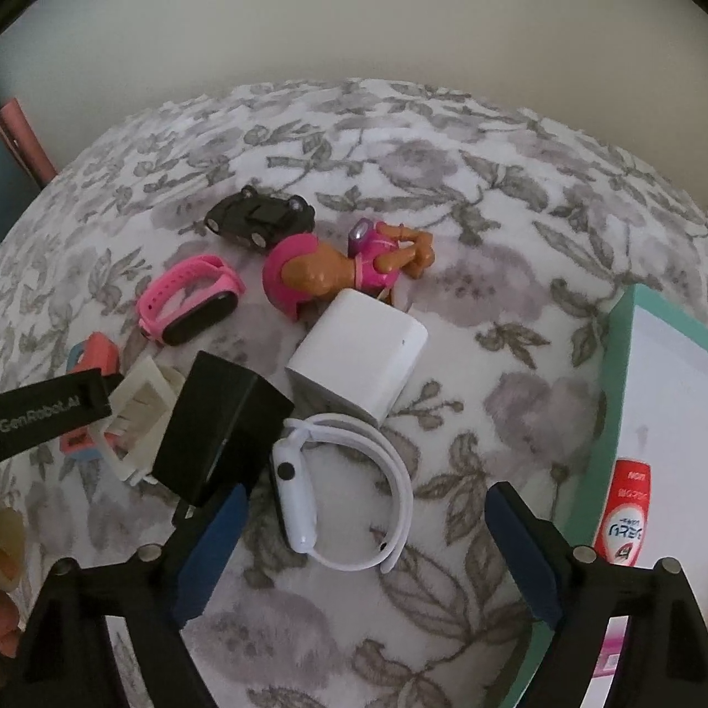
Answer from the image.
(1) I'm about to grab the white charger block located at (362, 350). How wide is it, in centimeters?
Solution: 4.2
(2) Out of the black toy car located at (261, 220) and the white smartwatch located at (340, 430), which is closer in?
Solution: white smartwatch
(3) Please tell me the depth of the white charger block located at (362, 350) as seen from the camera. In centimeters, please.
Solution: 12.7
